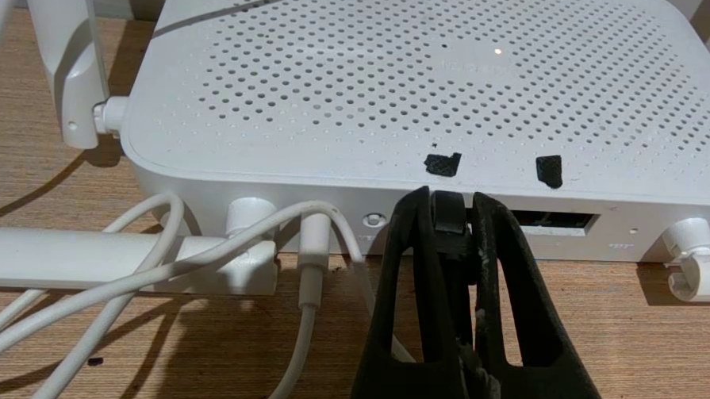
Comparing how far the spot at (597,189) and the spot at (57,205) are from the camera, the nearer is the spot at (597,189).
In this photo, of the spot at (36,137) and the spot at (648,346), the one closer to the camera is the spot at (648,346).
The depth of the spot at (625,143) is 15 centimetres.
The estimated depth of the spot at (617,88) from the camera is 17 centimetres.
